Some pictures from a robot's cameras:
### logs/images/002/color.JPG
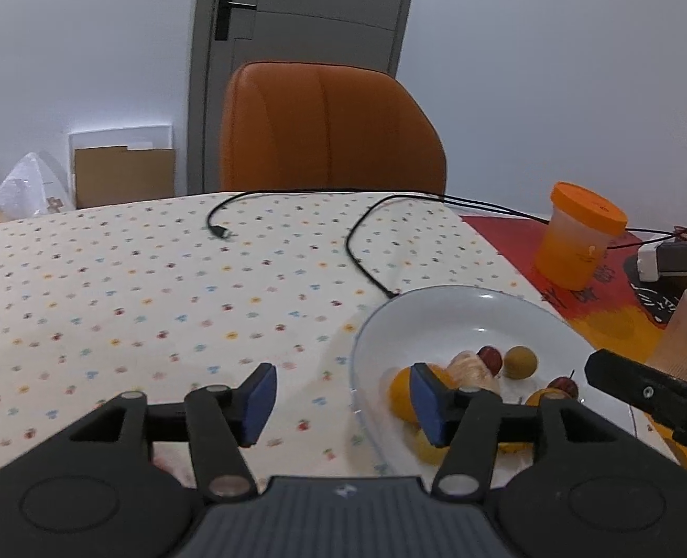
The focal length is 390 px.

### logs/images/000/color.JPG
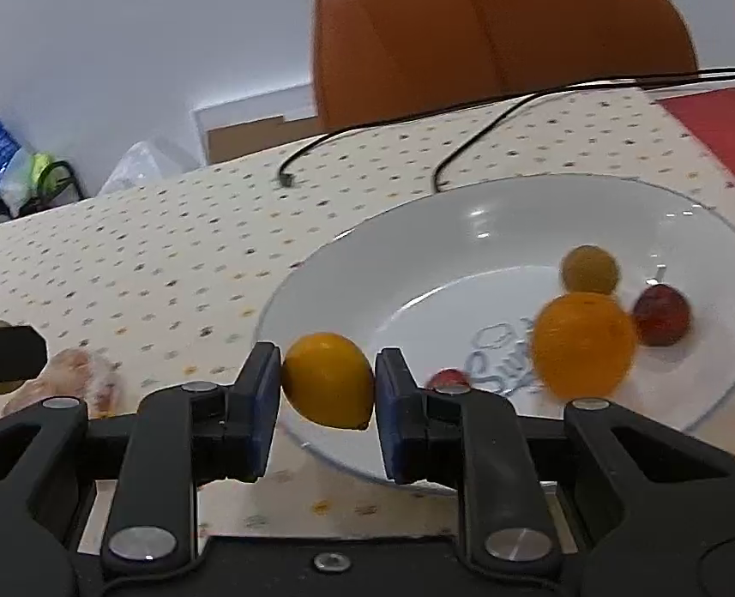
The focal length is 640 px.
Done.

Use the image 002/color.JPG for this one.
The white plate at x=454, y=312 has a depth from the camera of 11.6 inches.
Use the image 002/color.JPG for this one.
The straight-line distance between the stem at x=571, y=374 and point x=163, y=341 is 12.1 inches.
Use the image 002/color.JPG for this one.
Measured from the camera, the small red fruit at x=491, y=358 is 10.2 inches away.
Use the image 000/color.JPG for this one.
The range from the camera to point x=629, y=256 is 11.1 inches.
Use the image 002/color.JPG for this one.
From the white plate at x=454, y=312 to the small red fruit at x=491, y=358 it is 2.0 inches.
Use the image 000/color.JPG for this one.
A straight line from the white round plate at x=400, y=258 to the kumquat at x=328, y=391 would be 7.8 inches long.
